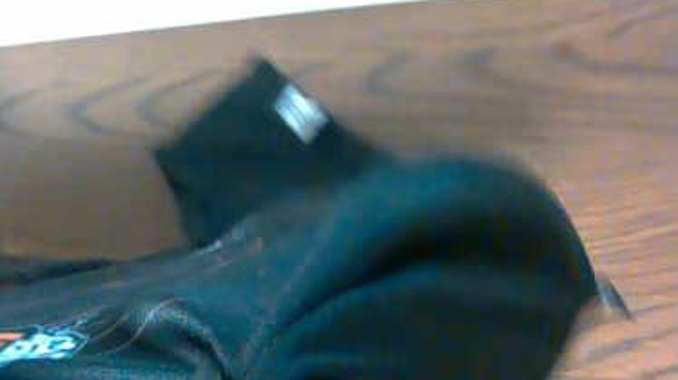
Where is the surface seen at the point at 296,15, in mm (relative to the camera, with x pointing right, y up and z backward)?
(-47, 186, -622)

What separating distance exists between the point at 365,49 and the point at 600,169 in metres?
0.23

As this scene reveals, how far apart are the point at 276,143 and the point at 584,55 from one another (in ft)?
0.94

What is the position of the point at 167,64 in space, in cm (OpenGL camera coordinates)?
(-19.0, 14.0, -62.9)

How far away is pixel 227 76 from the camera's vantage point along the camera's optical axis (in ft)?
2.01

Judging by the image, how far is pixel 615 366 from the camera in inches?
18.75

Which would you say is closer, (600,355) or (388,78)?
(600,355)

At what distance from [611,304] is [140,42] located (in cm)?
52.7

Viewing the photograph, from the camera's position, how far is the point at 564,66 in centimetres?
55.9

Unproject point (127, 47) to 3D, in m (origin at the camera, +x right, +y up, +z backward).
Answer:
(-0.243, 0.164, -0.645)

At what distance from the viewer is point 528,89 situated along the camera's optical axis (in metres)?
0.56

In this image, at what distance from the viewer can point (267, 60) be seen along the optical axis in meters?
0.61

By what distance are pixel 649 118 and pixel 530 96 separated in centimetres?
9.3

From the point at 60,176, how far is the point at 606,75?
1.776ft

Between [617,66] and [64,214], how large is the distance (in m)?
0.55

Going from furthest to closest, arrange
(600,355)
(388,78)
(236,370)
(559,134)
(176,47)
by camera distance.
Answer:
1. (176,47)
2. (388,78)
3. (559,134)
4. (600,355)
5. (236,370)

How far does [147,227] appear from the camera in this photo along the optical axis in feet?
1.87

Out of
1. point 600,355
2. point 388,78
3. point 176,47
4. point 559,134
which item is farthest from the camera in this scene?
point 176,47

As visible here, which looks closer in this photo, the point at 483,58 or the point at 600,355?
the point at 600,355

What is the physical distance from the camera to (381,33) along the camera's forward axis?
1.965 feet

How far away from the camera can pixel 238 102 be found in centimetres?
60.0

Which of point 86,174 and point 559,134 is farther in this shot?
point 86,174

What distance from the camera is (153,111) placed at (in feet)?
2.01
